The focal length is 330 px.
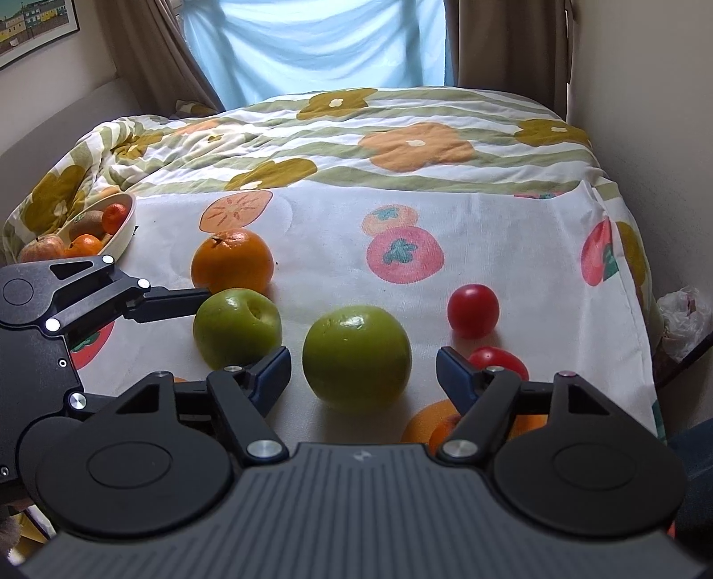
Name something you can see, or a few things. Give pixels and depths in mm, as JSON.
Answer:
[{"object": "fruit-print cloth", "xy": [490, 232], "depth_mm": 250}]

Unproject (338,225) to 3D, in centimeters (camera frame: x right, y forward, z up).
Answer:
(-1.8, 28.1, 4.1)

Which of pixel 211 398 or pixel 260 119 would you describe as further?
pixel 260 119

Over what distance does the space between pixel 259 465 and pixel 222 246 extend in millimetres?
178

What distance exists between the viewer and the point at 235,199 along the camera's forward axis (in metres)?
0.341

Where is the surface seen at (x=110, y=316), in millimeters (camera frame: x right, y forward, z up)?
(-121, 127, -21)

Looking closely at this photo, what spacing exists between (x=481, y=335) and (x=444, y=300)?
0.131 feet

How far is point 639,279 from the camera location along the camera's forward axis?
386 mm

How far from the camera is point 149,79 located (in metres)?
1.294

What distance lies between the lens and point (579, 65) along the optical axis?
828 millimetres

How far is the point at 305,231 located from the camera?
0.280 m

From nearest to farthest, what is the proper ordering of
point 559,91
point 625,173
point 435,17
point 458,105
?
point 625,173
point 458,105
point 559,91
point 435,17

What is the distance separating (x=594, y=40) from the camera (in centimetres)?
66.8

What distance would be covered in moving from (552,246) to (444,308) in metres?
0.107

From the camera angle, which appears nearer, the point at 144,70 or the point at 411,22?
the point at 411,22

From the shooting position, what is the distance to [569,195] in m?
0.253

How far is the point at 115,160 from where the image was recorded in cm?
95.1

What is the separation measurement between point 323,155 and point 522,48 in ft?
3.143
